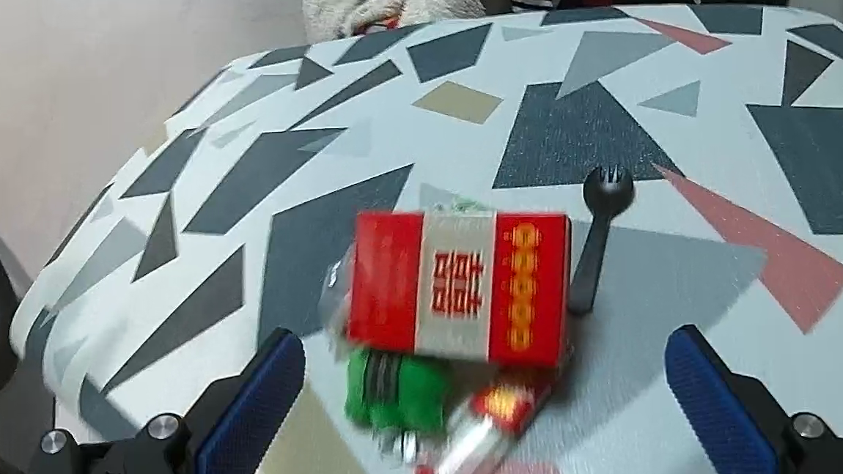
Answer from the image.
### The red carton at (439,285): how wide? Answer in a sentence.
That'd be about 2.2 in.

